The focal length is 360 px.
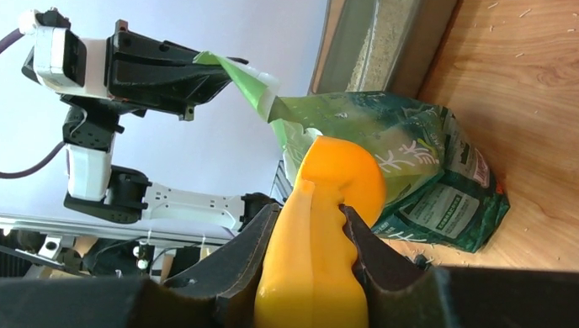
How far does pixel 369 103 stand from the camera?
1.134 ft

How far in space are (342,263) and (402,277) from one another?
0.60 inches

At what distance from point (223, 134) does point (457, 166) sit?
799mm

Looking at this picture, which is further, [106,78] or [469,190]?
[106,78]

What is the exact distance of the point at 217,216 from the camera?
73.4 centimetres

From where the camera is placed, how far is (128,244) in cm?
98.2

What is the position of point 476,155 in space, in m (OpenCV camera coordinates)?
(0.182, -0.009, 0.341)

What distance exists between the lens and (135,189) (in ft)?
2.25

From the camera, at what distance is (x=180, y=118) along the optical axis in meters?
0.42

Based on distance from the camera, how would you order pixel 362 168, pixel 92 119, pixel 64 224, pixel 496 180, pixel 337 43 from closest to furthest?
pixel 362 168 < pixel 496 180 < pixel 92 119 < pixel 337 43 < pixel 64 224

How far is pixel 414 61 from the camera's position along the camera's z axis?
466mm

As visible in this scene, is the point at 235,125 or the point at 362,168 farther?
the point at 235,125

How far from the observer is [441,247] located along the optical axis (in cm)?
40.8

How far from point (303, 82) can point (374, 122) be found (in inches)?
28.89

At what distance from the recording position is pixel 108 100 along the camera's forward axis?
1.436 ft

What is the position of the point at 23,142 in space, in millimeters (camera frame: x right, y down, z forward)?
(-656, -52, 920)

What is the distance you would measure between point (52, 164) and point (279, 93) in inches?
24.42

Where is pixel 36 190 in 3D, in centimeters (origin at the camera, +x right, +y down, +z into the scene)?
(-66.0, 7.0, 96.6)

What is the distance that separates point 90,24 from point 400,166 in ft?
2.85

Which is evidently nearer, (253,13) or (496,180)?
(496,180)

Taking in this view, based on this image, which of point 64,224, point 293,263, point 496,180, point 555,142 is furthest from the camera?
point 64,224

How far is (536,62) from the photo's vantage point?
33.3 cm

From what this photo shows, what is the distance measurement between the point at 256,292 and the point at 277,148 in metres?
1.01
